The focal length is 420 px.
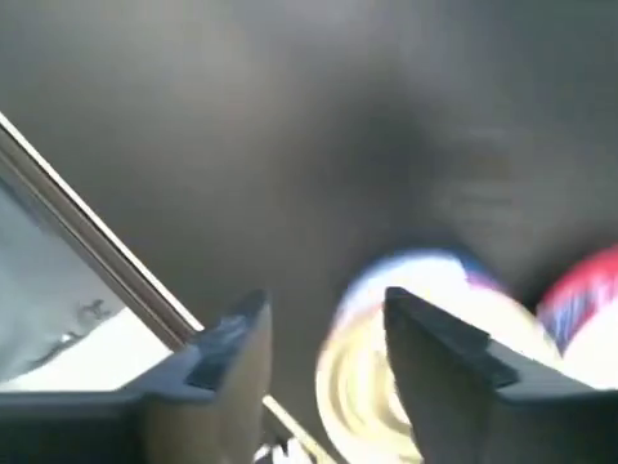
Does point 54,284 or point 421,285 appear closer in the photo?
point 421,285

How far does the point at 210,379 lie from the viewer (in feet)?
0.199

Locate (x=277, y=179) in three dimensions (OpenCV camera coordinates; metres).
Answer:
(-0.014, -0.022, 0.182)

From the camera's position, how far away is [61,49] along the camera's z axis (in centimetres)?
17.7

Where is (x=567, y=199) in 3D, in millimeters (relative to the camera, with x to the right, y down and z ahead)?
(100, -13, 166)

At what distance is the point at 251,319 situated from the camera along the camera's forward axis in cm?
8.3

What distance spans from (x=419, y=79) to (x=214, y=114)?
8.3 cm

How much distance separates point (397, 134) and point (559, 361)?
0.340ft

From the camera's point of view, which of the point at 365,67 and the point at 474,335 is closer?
the point at 474,335

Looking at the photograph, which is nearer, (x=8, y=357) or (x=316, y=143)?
(x=316, y=143)

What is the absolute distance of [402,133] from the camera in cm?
16.7

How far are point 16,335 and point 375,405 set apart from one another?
15.40 inches

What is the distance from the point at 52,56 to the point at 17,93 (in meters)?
0.027

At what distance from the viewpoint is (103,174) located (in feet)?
0.636

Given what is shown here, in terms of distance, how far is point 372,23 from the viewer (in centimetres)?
15.6

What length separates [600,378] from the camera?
15.6 cm

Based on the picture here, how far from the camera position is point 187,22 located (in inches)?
6.52
